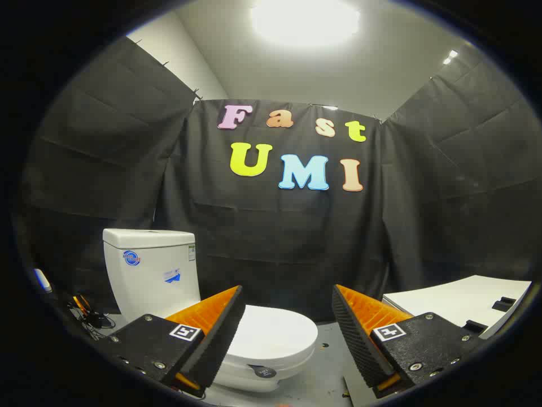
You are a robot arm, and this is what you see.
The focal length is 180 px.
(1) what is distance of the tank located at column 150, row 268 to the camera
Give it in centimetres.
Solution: It's roughly 44.4 cm from the lens.
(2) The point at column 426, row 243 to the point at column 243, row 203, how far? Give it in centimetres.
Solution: It's about 113.4 cm.
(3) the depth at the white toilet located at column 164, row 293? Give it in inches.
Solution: I'd say 18.2 in.
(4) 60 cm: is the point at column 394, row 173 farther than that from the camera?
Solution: yes
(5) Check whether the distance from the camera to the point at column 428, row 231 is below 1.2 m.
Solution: yes
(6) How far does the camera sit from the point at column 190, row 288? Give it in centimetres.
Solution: Around 59.9 cm.
